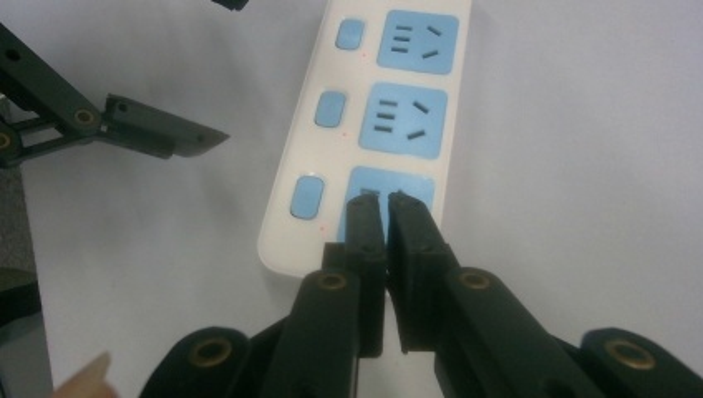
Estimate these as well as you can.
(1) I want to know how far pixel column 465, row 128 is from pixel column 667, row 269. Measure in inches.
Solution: Roughly 4.2 in.
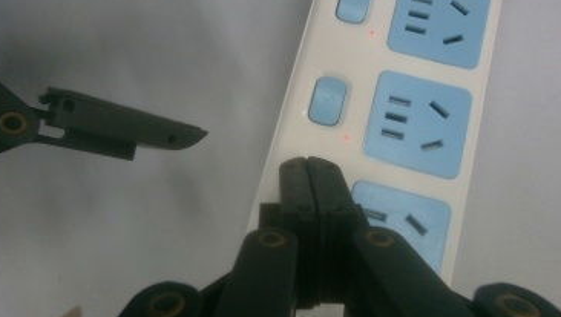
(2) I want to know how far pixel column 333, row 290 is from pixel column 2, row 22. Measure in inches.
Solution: Roughly 7.7 in.
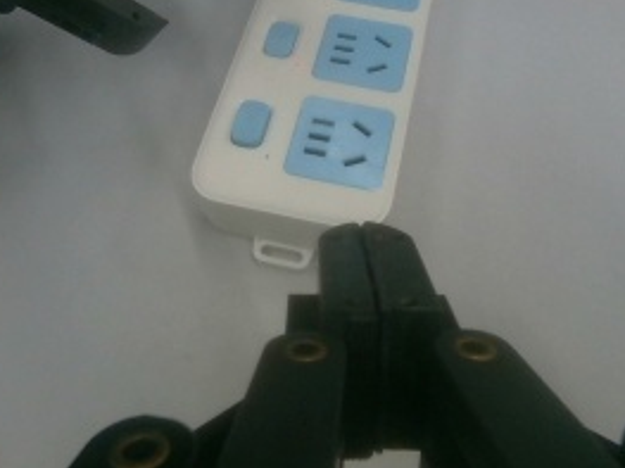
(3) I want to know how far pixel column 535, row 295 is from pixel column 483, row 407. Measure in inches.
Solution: Roughly 5.7 in.
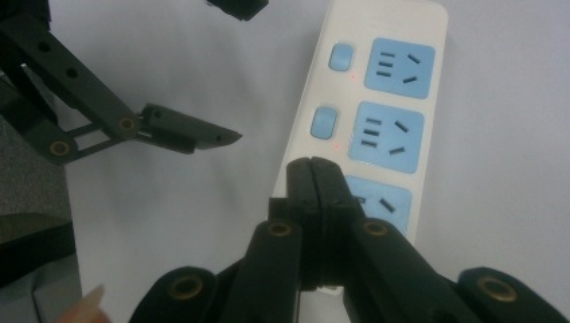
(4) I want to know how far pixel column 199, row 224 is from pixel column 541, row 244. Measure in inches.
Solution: Roughly 7.4 in.
